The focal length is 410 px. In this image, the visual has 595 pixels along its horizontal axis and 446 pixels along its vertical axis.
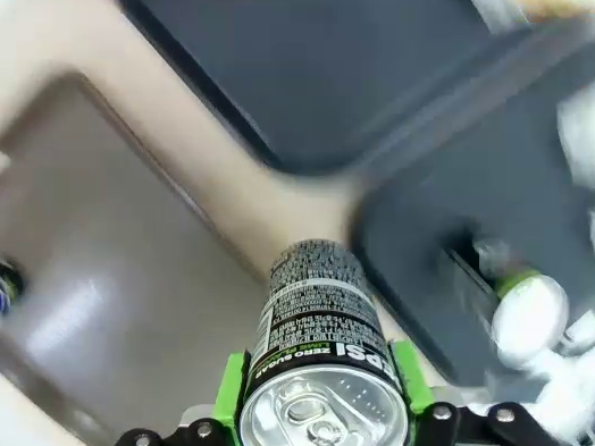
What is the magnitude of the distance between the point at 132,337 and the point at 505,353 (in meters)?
0.295

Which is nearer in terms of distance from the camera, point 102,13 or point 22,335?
point 102,13

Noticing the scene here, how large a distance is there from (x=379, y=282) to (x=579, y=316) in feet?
0.776

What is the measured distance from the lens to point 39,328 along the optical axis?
0.326 metres

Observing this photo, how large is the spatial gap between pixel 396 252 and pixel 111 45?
26.6 centimetres

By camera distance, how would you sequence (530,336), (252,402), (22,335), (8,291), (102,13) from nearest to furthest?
(252,402) → (530,336) → (102,13) → (8,291) → (22,335)

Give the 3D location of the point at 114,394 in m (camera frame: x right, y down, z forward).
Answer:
(-0.181, 0.168, 0.354)

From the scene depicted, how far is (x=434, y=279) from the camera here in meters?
0.326

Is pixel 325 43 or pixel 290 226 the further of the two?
pixel 290 226

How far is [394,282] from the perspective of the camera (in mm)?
325

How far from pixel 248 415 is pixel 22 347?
351 mm

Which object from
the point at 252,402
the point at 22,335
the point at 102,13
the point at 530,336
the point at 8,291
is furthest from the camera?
the point at 22,335

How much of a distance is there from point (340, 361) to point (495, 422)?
0.045m

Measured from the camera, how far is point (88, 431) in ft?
1.182

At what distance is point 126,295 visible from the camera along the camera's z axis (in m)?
0.317

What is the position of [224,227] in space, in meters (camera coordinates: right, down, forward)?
(-0.055, 0.003, 0.305)

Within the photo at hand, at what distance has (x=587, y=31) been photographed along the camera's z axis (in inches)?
10.22

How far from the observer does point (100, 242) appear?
301 millimetres

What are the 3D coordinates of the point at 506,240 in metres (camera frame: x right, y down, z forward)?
(0.177, 0.013, 0.318)

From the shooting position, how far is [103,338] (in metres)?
0.331

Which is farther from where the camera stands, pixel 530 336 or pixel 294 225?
pixel 294 225

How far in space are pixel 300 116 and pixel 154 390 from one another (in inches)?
11.04

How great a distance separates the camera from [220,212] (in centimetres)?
30.1
